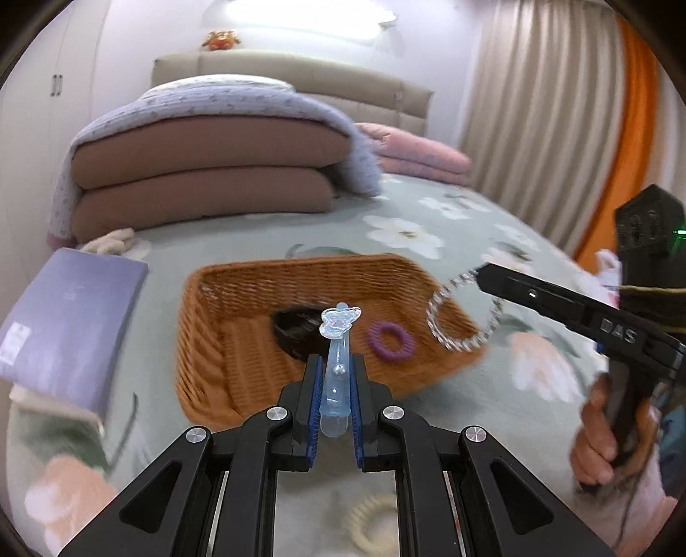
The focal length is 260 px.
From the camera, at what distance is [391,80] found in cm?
133.0

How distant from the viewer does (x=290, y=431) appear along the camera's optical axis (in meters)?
0.07

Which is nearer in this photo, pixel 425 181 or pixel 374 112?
pixel 425 181

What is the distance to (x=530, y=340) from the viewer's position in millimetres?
355

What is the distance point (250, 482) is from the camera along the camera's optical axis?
50mm

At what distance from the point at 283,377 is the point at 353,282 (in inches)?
6.11

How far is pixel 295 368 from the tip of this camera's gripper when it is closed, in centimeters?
13.2

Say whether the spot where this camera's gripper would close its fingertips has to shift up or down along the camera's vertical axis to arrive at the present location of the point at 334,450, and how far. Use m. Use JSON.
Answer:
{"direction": "down", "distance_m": 0.100}

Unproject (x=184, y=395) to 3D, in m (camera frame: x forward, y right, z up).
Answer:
(0.149, -0.104, -0.069)

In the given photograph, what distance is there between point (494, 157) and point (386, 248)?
178.3cm

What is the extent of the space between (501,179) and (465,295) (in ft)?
5.74

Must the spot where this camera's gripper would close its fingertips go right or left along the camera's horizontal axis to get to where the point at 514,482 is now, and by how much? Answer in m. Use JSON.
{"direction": "right", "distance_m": 0.047}

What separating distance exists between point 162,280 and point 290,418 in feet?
1.15

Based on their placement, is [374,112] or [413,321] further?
[374,112]

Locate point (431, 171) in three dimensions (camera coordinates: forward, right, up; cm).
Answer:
(122.5, 49.4, 64.3)

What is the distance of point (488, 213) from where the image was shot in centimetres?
98.7

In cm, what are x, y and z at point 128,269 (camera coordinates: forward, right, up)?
(29.8, -30.6, 3.5)

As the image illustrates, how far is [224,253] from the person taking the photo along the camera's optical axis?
40.6 cm

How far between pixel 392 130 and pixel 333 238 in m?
0.93

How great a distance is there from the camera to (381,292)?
358 mm

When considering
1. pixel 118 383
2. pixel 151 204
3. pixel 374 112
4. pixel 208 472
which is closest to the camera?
pixel 208 472

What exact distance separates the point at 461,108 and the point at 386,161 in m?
1.42

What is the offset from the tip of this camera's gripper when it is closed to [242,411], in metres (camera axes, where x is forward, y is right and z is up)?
(0.073, -0.083, -0.068)

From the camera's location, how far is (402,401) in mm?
249

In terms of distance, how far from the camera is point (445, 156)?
1.19 m

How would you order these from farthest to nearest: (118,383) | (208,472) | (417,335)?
1. (417,335)
2. (118,383)
3. (208,472)

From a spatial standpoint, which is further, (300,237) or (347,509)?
(300,237)
